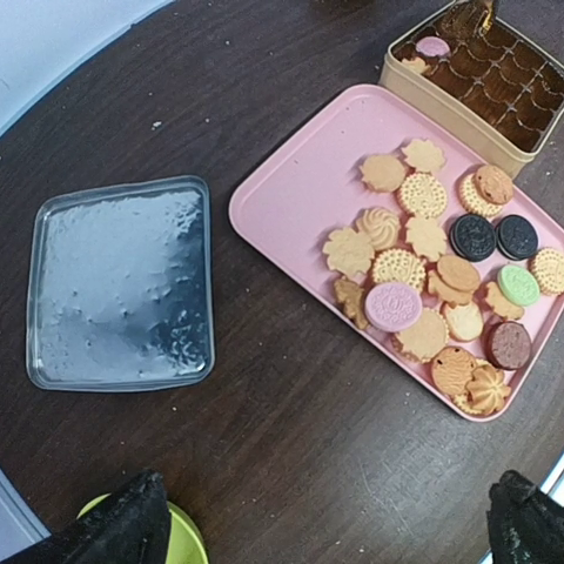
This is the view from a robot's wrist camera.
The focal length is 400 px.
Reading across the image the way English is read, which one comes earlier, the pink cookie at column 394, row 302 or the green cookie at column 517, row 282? the pink cookie
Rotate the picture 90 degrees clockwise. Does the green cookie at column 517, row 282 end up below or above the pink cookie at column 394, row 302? below
